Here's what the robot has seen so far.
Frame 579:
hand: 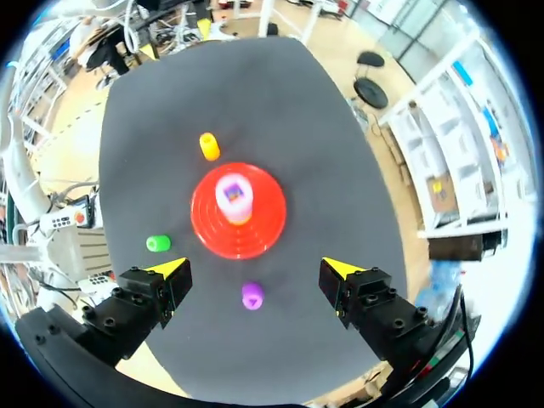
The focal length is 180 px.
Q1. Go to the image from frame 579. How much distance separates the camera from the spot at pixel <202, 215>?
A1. 11.6 in

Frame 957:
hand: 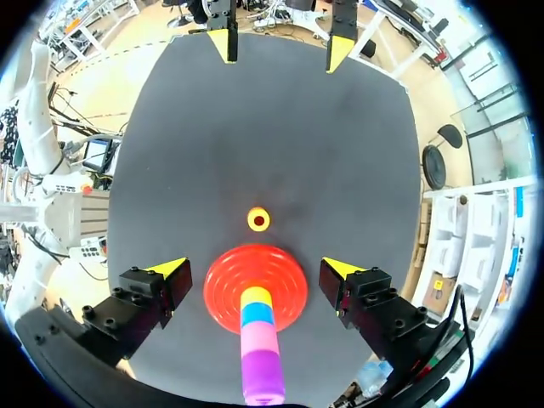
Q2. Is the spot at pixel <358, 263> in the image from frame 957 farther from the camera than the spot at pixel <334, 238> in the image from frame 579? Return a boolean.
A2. false

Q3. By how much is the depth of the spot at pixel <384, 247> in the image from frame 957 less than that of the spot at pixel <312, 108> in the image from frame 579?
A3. 3.8 in

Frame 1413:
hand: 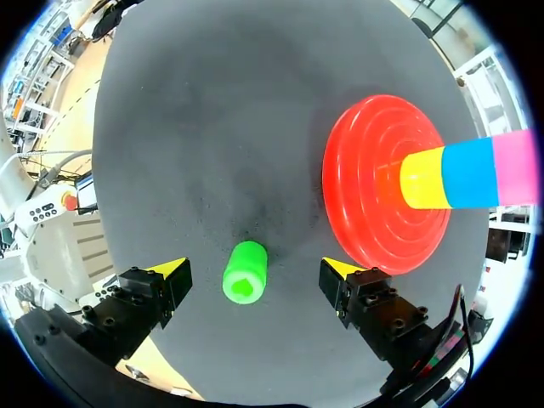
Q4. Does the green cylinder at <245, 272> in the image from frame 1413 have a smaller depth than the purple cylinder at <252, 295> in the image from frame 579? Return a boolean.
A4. true

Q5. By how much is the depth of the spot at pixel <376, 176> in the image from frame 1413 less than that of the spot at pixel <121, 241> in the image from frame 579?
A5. 7.1 in

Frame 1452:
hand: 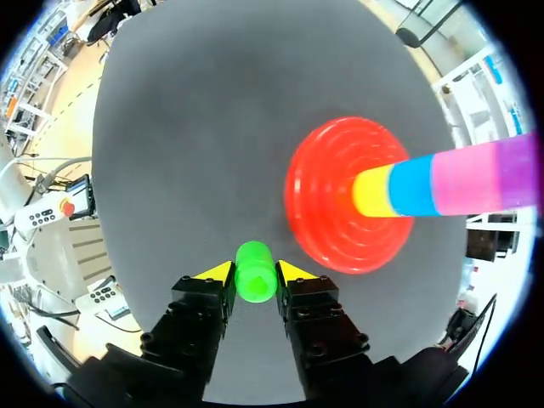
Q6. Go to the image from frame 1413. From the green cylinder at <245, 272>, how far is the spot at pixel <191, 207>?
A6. 3.1 in

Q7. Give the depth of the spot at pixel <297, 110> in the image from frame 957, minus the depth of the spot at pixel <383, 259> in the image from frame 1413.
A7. 7.2 in

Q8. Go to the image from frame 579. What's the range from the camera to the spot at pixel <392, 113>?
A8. 42.6 in

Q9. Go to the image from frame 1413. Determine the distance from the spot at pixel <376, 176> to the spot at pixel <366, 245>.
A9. 2.0 in

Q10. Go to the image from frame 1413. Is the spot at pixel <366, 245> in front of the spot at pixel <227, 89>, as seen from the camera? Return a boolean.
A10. true

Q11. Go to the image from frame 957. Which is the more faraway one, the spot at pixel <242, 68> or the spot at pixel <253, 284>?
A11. the spot at pixel <242, 68>

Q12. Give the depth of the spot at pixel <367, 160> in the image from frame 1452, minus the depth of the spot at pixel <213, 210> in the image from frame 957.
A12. -4.7 in

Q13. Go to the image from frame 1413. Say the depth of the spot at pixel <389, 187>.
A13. 4.3 in

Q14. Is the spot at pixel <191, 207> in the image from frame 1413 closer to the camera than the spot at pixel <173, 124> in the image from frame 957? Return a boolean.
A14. true

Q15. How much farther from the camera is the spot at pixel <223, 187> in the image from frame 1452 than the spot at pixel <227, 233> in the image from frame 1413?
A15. 1.4 in

